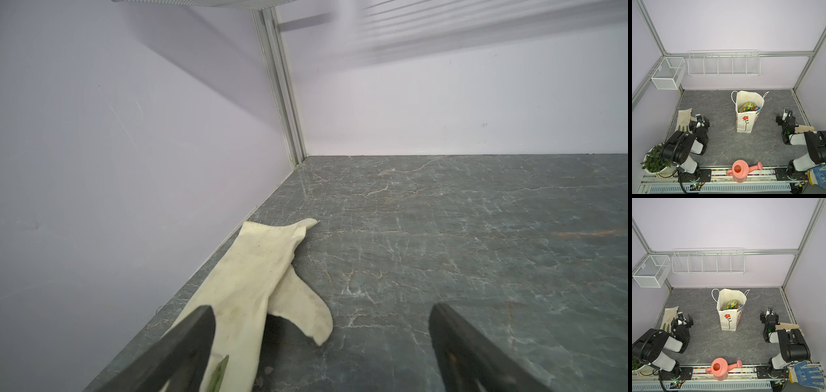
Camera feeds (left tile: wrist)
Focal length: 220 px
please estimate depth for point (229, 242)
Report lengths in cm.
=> Approximately 33.6 centimetres.
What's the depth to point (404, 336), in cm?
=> Somewhere near 18.7 centimetres.
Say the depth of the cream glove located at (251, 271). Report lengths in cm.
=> I'd estimate 27.2 centimetres.
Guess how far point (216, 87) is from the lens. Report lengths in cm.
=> I'd estimate 37.9 centimetres.
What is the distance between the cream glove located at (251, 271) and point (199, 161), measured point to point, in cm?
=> Somewhere around 19.5 centimetres.
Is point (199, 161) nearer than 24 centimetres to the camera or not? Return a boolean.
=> false
